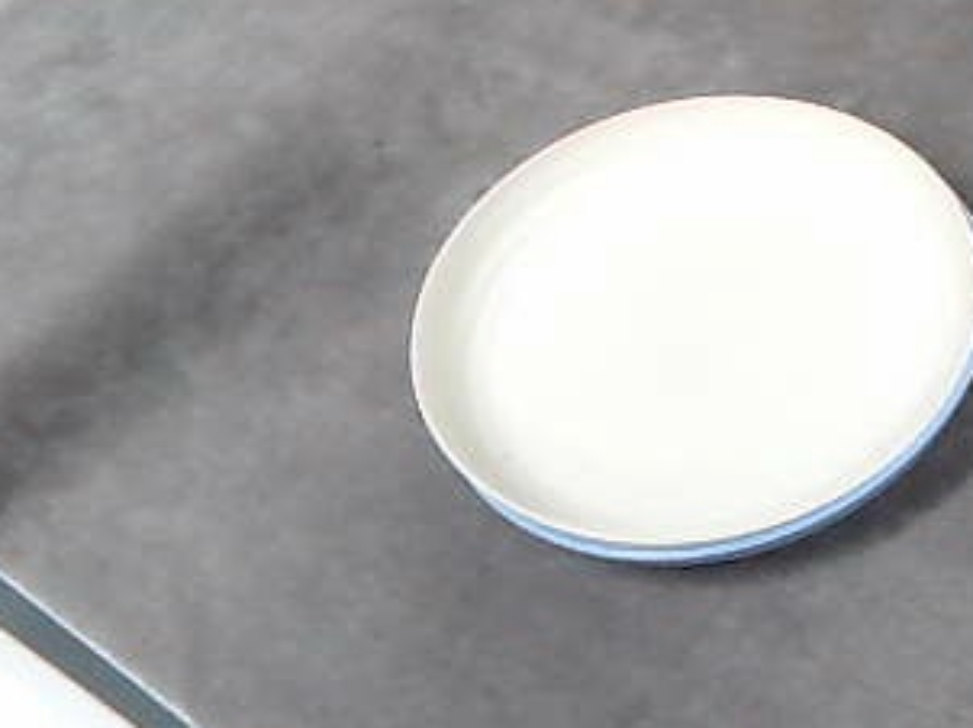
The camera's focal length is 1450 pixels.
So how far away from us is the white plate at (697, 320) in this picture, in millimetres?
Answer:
529
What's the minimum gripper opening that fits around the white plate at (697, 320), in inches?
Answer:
7.7
